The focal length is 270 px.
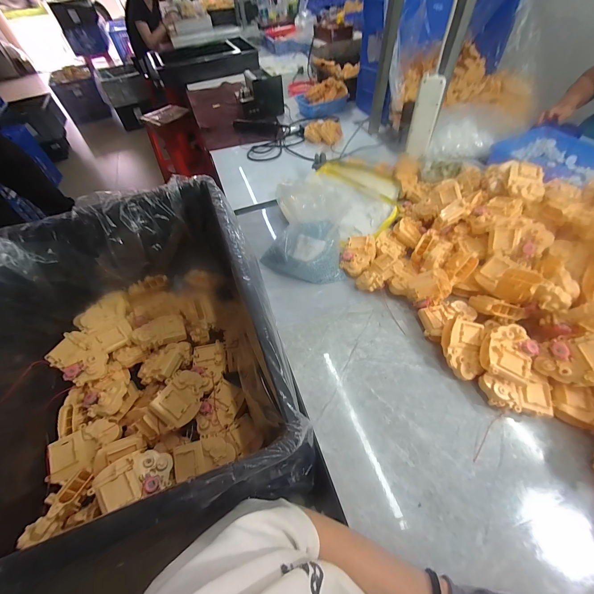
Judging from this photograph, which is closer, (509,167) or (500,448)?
(500,448)

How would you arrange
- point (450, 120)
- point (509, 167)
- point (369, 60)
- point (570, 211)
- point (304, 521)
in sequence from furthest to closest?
point (369, 60)
point (450, 120)
point (509, 167)
point (570, 211)
point (304, 521)

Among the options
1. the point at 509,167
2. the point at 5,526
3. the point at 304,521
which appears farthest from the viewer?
the point at 509,167

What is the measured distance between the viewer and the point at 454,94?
3.400 ft

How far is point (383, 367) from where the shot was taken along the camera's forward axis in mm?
493

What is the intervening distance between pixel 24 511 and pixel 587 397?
0.862 m

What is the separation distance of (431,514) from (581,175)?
3.301 feet

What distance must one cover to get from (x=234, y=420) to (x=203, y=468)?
0.082 meters

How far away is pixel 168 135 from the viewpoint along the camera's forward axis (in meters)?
2.004

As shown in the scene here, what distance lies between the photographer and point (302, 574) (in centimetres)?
21.4

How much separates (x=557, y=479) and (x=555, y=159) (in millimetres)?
932

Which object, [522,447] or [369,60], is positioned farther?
[369,60]

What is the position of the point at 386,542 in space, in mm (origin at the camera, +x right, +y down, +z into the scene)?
(120, 328, 361)

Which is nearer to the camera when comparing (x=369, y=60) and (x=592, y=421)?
(x=592, y=421)

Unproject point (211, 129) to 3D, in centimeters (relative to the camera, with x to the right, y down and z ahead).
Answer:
(-35.2, -68.8, 110.7)

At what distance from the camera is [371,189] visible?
2.410ft

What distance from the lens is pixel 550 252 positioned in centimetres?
51.9

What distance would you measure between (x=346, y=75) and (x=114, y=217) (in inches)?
53.03

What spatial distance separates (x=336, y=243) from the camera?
0.597 meters

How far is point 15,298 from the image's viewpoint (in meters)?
0.479

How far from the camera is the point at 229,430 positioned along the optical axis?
0.463 m

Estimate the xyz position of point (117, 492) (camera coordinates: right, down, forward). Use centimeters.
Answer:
(-25.0, 27.4, 37.7)

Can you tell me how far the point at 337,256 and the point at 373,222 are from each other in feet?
0.502
